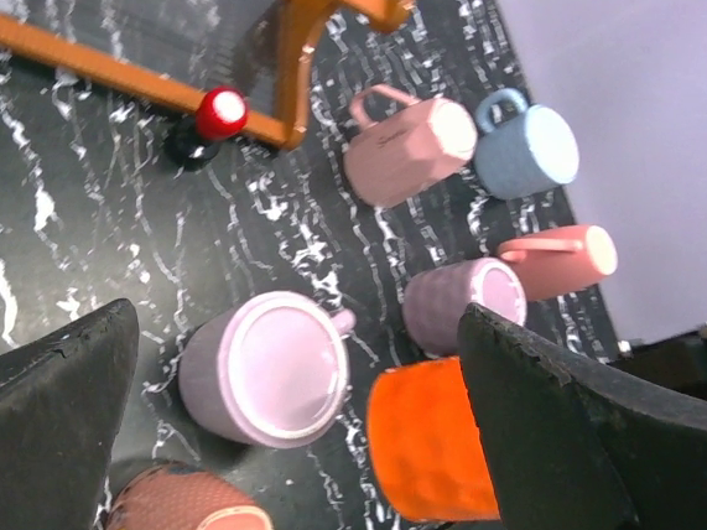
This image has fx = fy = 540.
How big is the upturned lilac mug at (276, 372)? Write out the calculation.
Physical size: about 11.7 cm
Opposite edges: (194, 418), (340, 338)
Apparent size = sqrt((340 - 194)^2 + (418 - 338)^2) = 166 px
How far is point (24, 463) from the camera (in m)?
0.088
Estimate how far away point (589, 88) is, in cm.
77.8
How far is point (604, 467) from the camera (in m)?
0.077
